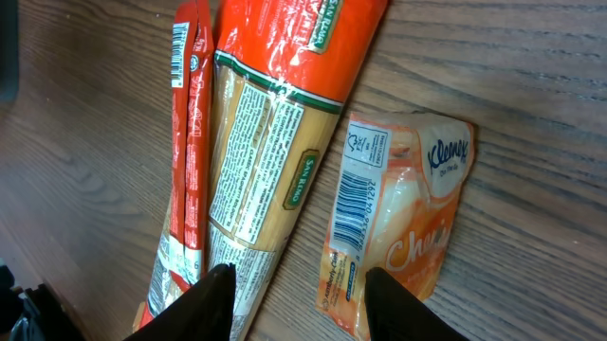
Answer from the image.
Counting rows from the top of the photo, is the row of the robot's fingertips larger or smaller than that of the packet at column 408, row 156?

larger

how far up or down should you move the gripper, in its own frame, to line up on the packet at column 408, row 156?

up: 37 mm

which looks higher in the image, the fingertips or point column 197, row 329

the fingertips

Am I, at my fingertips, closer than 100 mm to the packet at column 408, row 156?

yes

